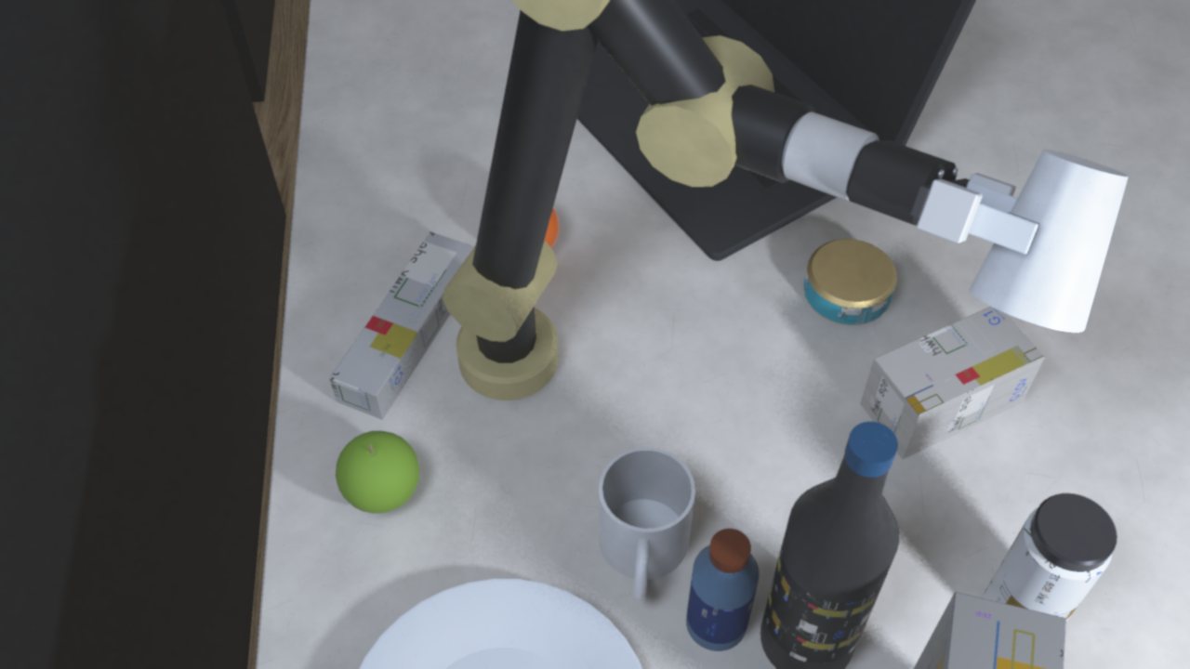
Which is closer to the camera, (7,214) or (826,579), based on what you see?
(826,579)

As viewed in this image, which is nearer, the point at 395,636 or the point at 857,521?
the point at 857,521

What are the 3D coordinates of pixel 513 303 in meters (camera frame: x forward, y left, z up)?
(1.035, 0.067, 0.026)

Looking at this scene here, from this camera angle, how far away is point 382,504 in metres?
1.039

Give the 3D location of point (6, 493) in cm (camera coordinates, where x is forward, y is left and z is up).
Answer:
(105.1, 49.4, -13.4)

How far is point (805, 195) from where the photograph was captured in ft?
4.188

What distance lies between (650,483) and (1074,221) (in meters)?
0.446

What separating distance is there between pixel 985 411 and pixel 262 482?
1.259 metres

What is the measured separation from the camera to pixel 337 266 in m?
1.239

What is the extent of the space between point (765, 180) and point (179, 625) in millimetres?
875

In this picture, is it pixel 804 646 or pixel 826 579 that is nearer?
pixel 826 579

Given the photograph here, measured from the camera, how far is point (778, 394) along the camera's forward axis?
1147 millimetres

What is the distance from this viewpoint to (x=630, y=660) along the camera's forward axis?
0.973 m

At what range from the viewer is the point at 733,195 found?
1277 mm

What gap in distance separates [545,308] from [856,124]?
40.2cm

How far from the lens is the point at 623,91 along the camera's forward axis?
1368 millimetres

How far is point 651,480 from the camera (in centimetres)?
105.1
